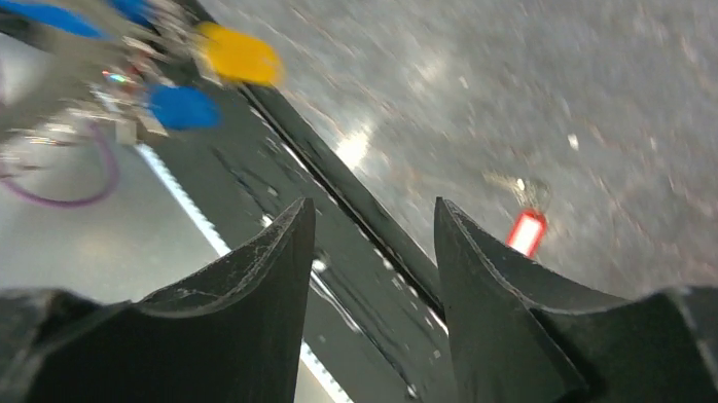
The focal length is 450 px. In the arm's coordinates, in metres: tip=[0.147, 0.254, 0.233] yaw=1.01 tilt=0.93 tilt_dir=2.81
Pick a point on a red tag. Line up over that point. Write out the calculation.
Red tag: pixel (528, 230)
Spot straight below the gripper: (458, 180)
Offset right in the image ≈ 0.055 m
Offset up in the image ≈ -0.039 m
Image right, in the arm's axes = (cos(yaw), sin(yaw)) = (cos(1.01), sin(1.01)) = (0.532, 0.847)
Image up, in the arm's axes = (-sin(yaw), cos(yaw)) = (-0.847, 0.532)
Move = offset right · image right + offset up · image up = 0.055 · (0.532, 0.847) + (-0.039) · (-0.847, 0.532) = (0.062, 0.026) m
New position = tip + move = (0.147, 0.254) + (0.062, 0.026) = (0.209, 0.280) m
Length of the move = √(0.062² + 0.026²) = 0.067 m
Lined up already (within 0.02 m)? 0.067 ≥ 0.02, so no
